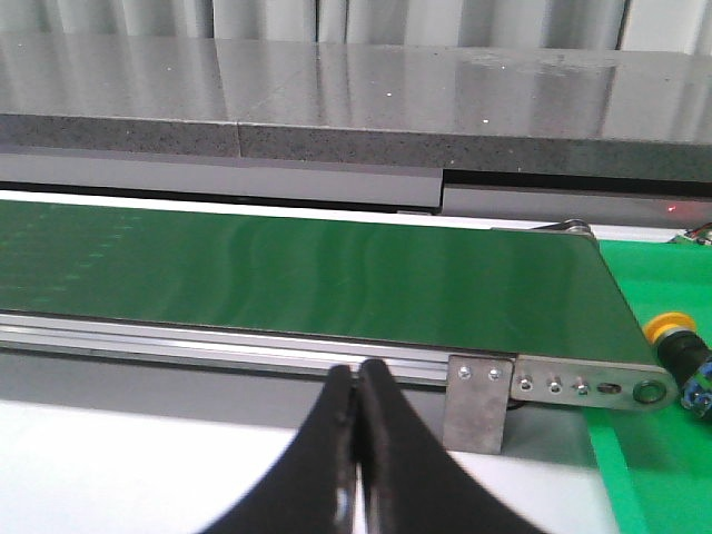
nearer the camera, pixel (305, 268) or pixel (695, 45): pixel (305, 268)
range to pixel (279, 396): 358 millimeters
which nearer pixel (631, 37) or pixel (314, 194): pixel (314, 194)
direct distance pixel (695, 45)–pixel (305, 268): 1021 millimeters
